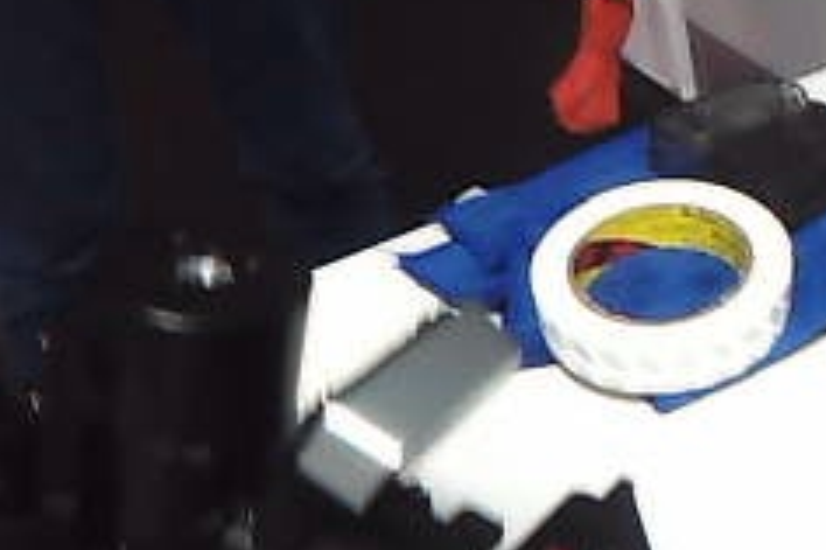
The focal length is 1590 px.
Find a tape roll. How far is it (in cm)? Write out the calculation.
Pixel: (621, 352)
Edge pixels: (533, 287), (789, 287)
Span in pixels = 789 - 533 = 256 px
Actual span ~ 11.4 cm
Distance = focal length * actual span / span in pixels = 1590 * 11.4 / 256 = 70.8 cm
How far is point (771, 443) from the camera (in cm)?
66.2
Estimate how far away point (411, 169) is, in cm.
264.4
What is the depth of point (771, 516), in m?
0.624
